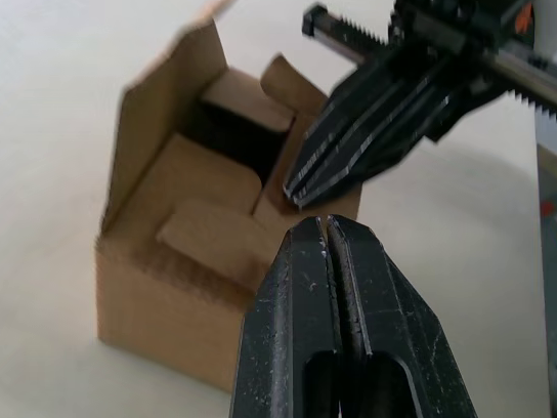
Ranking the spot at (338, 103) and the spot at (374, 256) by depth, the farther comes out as the spot at (338, 103).
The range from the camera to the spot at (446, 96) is 131 millimetres.
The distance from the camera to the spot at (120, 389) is 137 millimetres.
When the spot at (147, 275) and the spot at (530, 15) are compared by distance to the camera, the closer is the spot at (147, 275).
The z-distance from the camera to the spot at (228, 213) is 112 millimetres.
